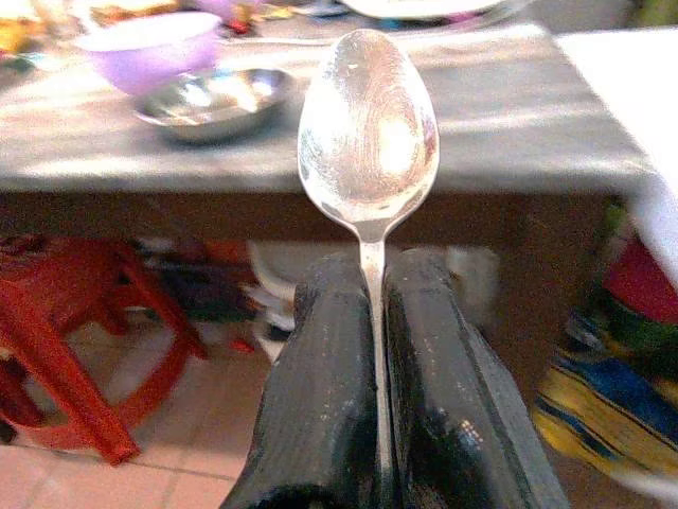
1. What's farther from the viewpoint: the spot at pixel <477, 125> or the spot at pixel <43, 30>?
the spot at pixel <43, 30>
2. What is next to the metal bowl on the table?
A light purple bowl is next to the metal bowl.
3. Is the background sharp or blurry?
Blurry
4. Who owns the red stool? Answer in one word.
Unknown
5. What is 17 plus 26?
17 plus 26 is 43.
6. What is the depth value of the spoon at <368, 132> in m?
about 0.115 m
